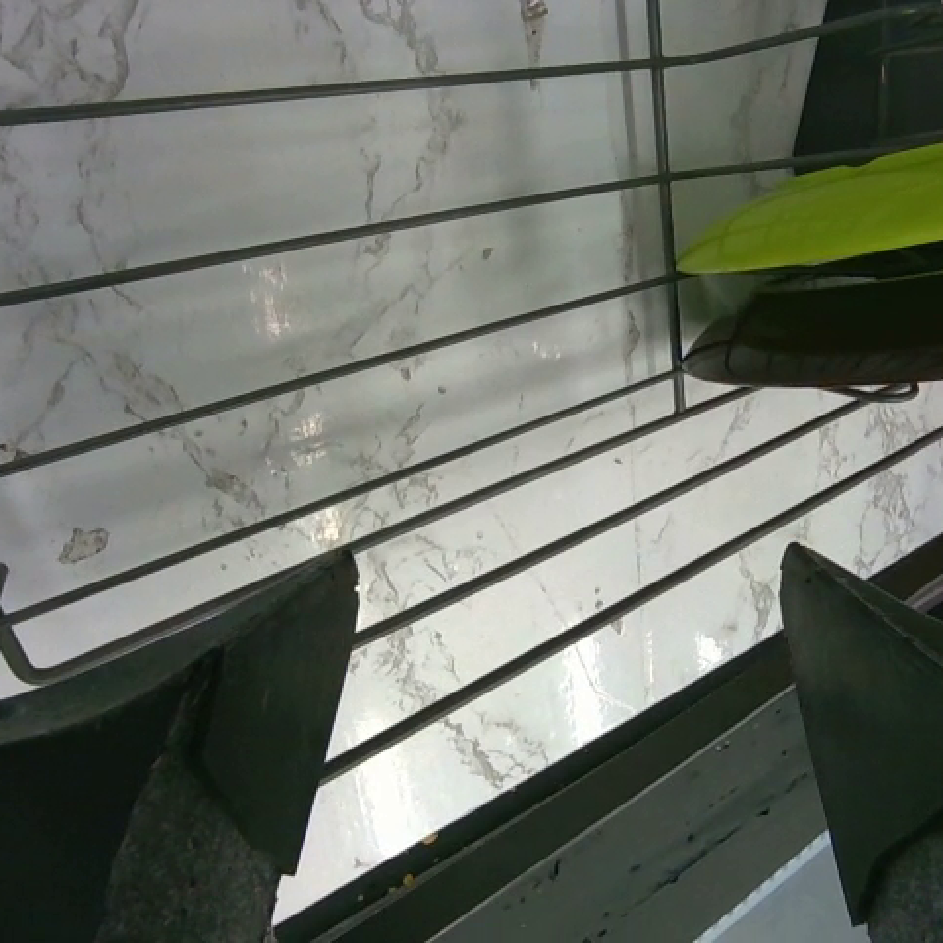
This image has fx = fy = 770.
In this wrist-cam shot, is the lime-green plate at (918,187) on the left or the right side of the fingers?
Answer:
Right, as far as I can tell.
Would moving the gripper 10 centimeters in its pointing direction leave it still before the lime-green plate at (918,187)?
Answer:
nope
